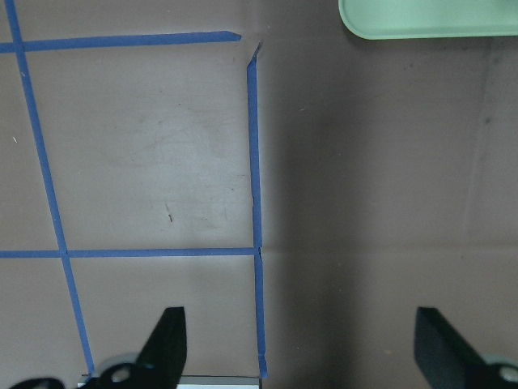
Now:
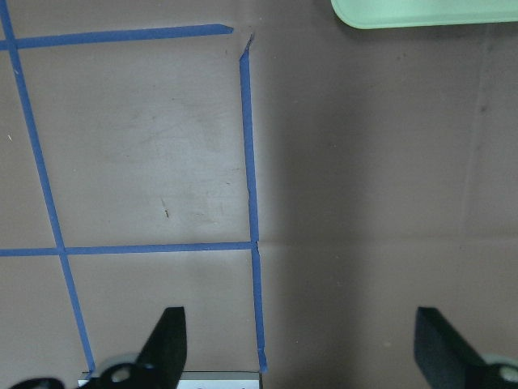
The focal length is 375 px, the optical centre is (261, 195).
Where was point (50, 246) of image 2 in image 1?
[52, 249]
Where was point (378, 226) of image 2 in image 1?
[381, 234]
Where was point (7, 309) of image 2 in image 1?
[8, 311]
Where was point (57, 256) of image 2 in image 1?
[60, 259]
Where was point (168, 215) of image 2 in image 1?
[172, 220]
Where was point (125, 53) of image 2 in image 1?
[132, 57]
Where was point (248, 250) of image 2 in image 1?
[251, 256]
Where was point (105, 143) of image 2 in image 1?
[110, 146]
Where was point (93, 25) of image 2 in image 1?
[101, 29]
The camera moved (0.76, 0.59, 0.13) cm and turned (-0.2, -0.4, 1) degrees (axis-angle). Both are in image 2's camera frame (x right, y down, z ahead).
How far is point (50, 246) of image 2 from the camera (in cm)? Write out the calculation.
Same point in image 1: (52, 249)
Lens distortion: small
Corrected for the turn = (52, 249) rotated by (0.2, 0.4, -1) degrees = (56, 251)
Parallax in x = 56 - 50 = 6 px, too small to triangulate
Estimated depth: about 45.7 cm
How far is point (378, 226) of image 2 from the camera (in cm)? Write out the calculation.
Same point in image 1: (381, 234)
Lens distortion: small
Corrected for the turn = (381, 234) rotated by (0.2, 0.4, -1) degrees = (385, 231)
Parallax in x = 385 - 378 = 7 px, too small to triangulate
Estimated depth: about 43.0 cm
